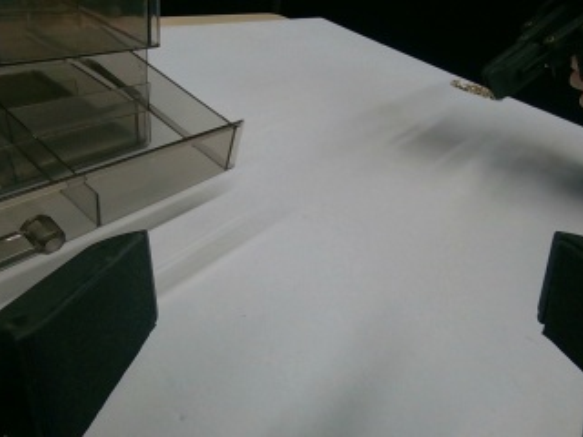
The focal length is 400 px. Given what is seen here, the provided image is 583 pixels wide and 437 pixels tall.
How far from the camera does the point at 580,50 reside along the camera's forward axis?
269 mm

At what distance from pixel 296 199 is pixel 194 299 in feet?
0.339

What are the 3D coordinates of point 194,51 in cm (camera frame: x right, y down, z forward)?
(-10.3, -17.7, 42.4)

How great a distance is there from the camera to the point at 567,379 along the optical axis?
0.625ft

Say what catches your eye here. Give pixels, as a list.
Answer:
- earring [472, 88]

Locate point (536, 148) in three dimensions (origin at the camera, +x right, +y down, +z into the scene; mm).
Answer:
(270, -77, 420)

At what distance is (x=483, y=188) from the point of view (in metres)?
0.327

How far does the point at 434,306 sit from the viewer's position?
0.695 ft

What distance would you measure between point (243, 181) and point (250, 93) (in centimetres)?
14.1

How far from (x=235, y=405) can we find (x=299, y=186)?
0.156 metres

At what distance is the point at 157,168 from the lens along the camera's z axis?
0.173 metres

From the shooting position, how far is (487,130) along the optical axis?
43.0 centimetres

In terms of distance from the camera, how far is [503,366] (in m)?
0.189

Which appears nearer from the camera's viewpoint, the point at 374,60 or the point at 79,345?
the point at 79,345

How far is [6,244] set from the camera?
0.438ft

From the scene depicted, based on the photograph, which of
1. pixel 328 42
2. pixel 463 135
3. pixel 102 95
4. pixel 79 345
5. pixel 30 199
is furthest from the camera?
pixel 328 42

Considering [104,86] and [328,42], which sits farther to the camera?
[328,42]

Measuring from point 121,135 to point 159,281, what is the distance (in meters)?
0.108
